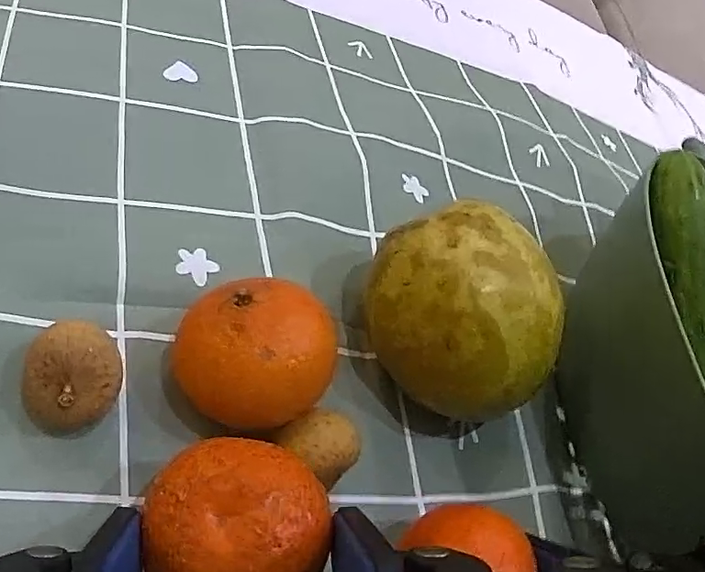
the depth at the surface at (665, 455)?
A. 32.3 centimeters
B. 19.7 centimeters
B.

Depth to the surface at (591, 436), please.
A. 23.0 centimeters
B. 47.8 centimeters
A.

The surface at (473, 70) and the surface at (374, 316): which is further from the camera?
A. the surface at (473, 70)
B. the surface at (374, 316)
A.

